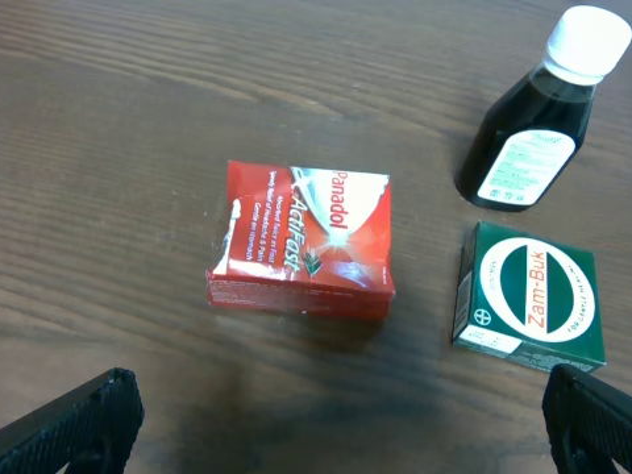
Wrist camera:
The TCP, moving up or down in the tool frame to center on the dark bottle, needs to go one inch up.
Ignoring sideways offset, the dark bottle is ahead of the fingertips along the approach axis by six inches.
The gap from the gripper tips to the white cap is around seven inches.
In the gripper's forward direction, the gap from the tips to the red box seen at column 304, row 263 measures four inches.
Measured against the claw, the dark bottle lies right.
